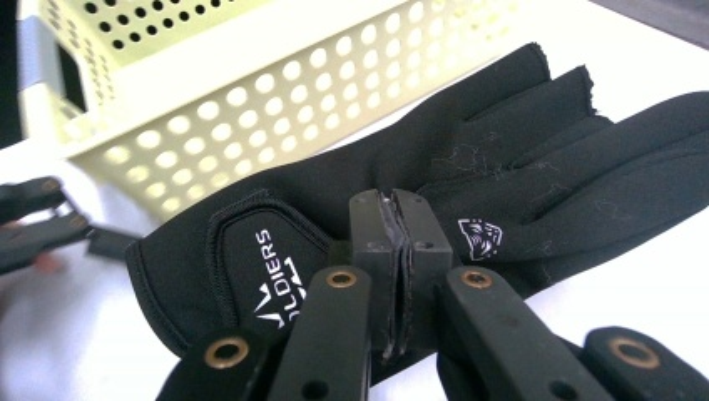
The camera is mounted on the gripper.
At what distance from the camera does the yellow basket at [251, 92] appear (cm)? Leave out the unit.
17.6

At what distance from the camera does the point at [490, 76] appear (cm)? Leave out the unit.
21.2

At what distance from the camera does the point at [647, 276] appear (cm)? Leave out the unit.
17.8

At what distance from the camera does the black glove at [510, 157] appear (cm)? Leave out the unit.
20.3

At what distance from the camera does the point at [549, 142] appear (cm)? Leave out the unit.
20.3

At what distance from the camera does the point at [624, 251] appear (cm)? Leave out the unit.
17.0

